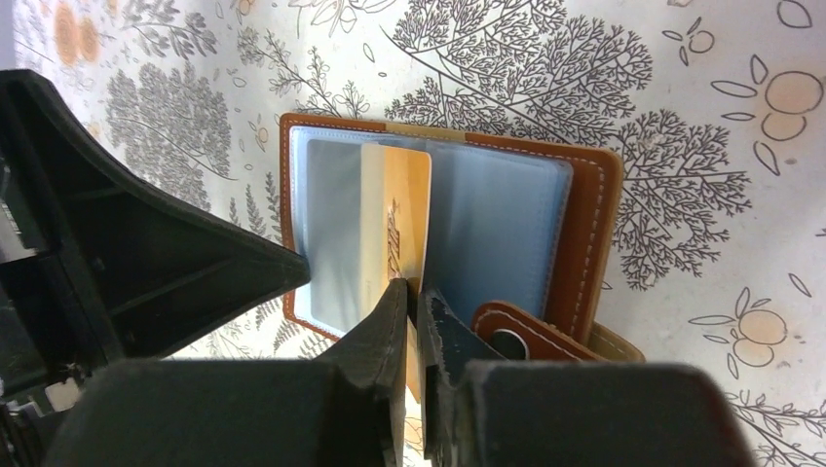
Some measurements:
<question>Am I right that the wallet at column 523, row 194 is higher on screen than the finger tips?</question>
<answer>yes</answer>
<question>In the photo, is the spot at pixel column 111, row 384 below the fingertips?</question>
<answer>yes</answer>
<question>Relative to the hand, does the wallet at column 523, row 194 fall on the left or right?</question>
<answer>right</answer>
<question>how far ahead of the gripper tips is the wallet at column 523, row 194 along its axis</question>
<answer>approximately 0.2 inches</answer>
